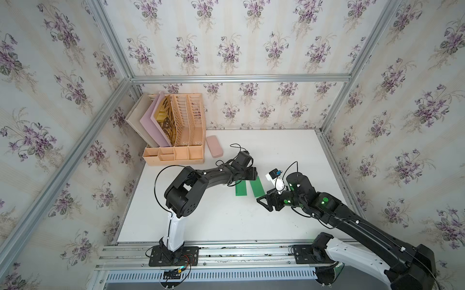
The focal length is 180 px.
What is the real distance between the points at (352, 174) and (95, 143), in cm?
129.6
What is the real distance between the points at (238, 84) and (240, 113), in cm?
20.2
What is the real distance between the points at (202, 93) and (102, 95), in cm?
49.2
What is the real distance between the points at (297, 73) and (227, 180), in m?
0.727
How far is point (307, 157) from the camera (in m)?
1.090
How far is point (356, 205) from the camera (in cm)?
94.3
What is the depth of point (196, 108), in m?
1.148
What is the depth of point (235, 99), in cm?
110.3
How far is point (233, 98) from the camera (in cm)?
110.0
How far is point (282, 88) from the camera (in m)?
1.054
